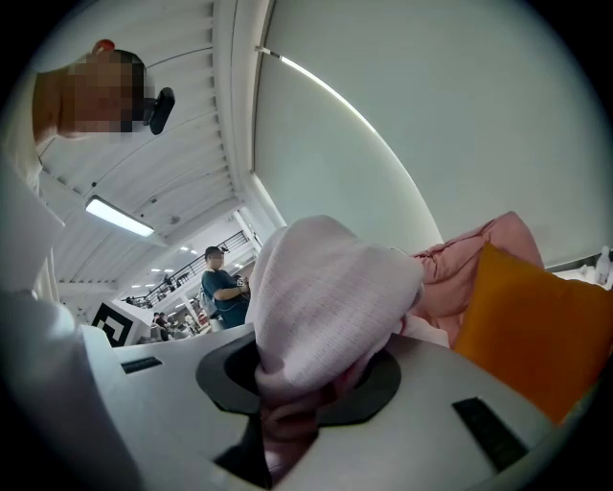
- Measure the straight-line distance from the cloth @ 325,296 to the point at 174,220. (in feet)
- around 8.3 feet
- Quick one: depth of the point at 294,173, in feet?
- around 4.4 feet
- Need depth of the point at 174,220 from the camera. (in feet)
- around 5.5 feet
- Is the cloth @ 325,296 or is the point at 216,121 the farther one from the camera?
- the point at 216,121
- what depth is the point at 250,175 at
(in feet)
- around 6.9 feet
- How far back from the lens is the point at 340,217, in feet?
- around 3.9 feet
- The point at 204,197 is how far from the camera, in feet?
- around 7.3 feet
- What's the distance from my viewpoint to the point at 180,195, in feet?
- around 5.8 feet
